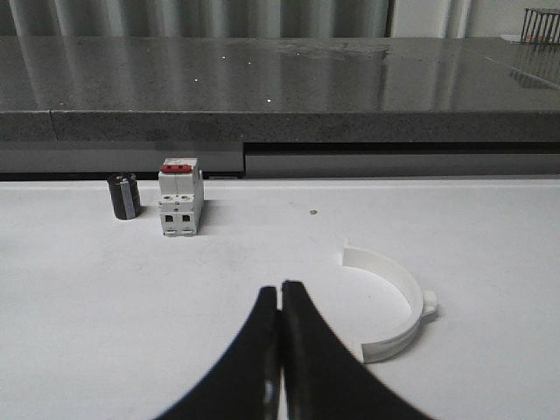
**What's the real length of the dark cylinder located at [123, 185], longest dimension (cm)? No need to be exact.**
5 centimetres.

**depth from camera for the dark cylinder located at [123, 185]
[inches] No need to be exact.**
19 inches.

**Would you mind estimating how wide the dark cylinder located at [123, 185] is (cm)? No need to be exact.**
3 centimetres.

